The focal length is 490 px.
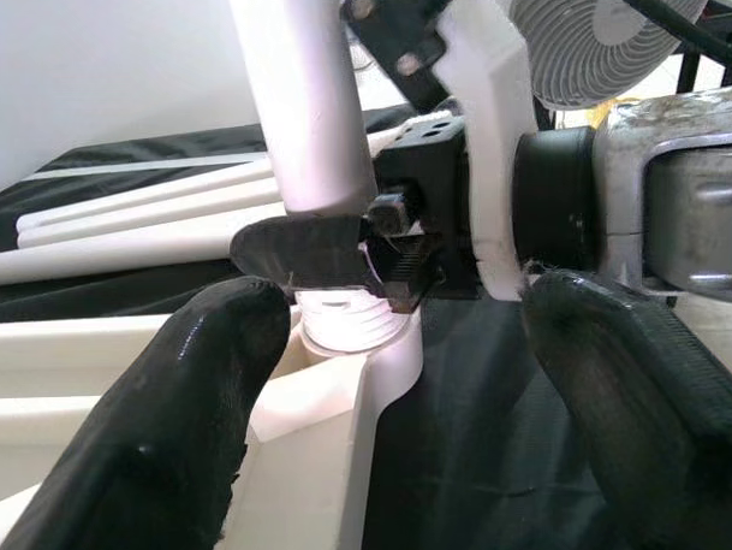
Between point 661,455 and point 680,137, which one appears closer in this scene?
point 661,455

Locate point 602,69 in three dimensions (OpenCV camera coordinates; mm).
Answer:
(283, -245, 579)

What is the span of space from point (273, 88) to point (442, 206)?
6.5cm

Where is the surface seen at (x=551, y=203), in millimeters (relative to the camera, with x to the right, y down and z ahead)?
(48, -18, 127)

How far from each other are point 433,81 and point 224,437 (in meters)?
0.10

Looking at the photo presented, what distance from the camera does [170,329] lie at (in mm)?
74

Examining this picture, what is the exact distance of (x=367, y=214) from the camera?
0.510 feet

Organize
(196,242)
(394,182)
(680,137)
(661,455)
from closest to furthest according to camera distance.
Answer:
(661,455) < (680,137) < (394,182) < (196,242)

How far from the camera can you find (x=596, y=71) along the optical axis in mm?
580

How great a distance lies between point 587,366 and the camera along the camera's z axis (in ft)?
0.25

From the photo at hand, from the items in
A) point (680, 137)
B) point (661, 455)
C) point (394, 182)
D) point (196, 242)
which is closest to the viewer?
point (661, 455)

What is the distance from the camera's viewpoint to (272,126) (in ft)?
0.53

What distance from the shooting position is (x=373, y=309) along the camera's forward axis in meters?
0.19

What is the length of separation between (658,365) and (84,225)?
440mm

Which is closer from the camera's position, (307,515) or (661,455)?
(661,455)

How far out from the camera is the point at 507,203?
0.13m

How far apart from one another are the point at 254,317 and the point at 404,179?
7.7 centimetres

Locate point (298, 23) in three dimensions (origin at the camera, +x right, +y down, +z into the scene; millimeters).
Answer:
(-19, -73, 141)

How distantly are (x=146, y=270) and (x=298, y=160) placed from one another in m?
0.24

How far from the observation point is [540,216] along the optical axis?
129 mm

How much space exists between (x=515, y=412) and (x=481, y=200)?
0.12 m

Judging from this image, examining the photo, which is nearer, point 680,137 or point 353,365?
point 680,137

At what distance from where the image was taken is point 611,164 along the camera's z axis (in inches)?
4.61
